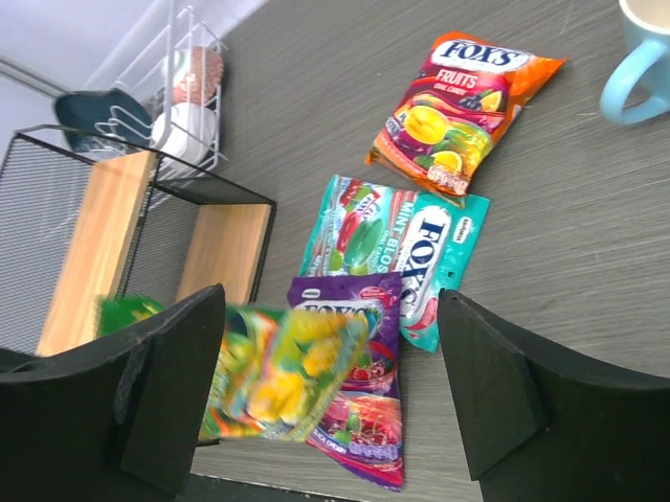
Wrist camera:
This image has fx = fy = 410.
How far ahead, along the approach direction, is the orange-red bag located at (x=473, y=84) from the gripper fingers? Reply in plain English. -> The orange-red bag located at (x=473, y=84): 0.239 m.
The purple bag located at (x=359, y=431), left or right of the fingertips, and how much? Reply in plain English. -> Probably 0.022 m right.
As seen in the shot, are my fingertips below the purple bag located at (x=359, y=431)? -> No.
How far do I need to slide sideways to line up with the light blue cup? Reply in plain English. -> Roughly 0.165 m right for the light blue cup.
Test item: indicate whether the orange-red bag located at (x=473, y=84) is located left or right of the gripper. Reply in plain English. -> Looks like right.
